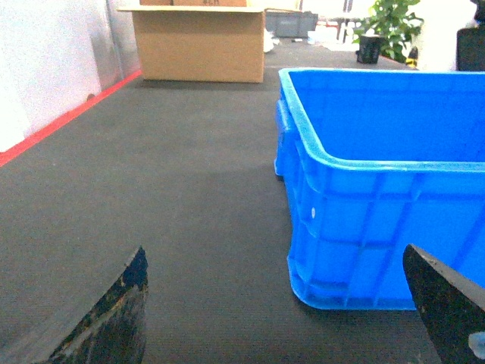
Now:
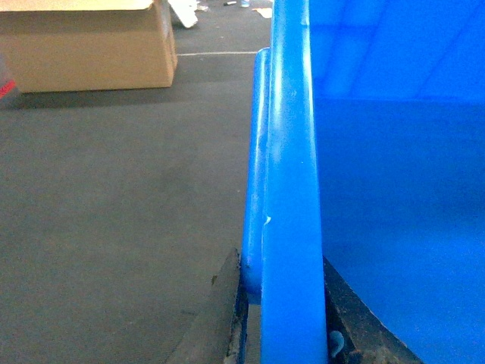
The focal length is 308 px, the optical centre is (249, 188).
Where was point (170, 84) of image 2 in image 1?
[261, 80]
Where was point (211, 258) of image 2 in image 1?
hidden
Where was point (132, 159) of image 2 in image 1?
[243, 119]
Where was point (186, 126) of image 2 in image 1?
hidden
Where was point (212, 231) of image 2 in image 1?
hidden
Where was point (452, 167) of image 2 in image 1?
out of view
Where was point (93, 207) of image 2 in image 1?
[220, 139]
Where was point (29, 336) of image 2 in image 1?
[195, 193]
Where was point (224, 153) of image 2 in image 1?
hidden
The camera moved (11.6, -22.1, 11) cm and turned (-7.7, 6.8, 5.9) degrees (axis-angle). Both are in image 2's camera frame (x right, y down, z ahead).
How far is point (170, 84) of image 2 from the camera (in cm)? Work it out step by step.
In image 1: (261, 80)
Lens distortion: small
With the camera's turn undone = (261, 80) rotated by (7.7, -6.8, -5.9) degrees = (210, 32)
Disparity in y = 32 − 84 = -52 px
Pixels from centre = 32 − 188 = -156 px
Depth = (focal length × move down − pixels from centre × move ahead) / disparity = (308 × (-22.1) − (-156) × 11) / (-52) = (-6806.8 − (-1716)) / (-52) = -5090.8 / (-52) = 97.9 cm
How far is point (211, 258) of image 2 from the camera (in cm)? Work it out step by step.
In image 1: hidden, so can't triangulate
Estimated depth ≈ 44.8 cm
